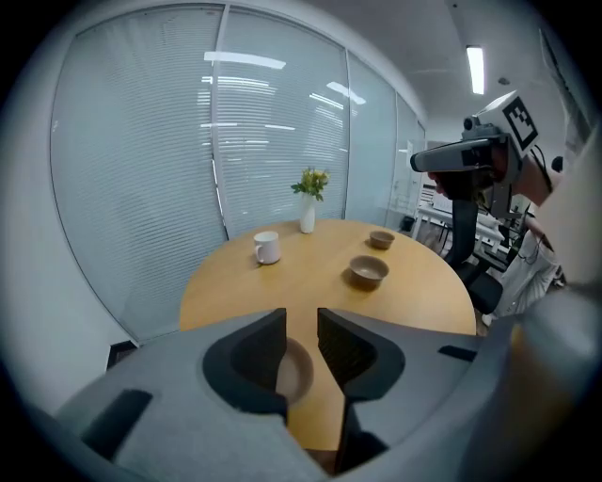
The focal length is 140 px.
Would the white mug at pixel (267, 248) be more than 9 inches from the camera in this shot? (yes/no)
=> Yes
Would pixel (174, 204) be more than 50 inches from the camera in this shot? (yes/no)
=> No
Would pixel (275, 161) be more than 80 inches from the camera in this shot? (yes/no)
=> No
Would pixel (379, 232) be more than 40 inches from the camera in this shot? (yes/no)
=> No
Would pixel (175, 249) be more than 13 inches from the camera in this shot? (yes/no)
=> Yes
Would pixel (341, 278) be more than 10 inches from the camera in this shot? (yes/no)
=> Yes
